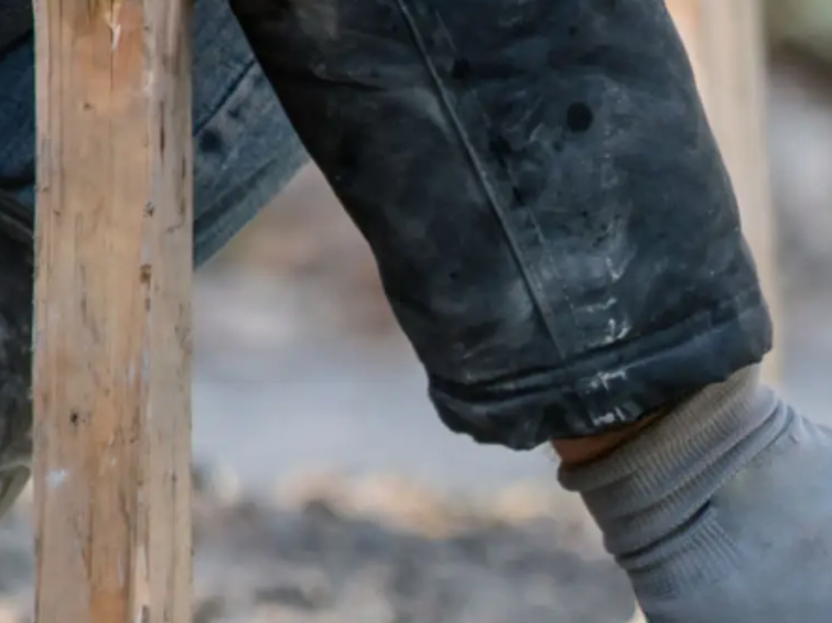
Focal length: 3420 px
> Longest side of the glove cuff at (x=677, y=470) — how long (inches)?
Estimated 3.3 inches.
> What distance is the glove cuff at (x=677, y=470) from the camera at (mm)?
About 1305 millimeters from the camera.
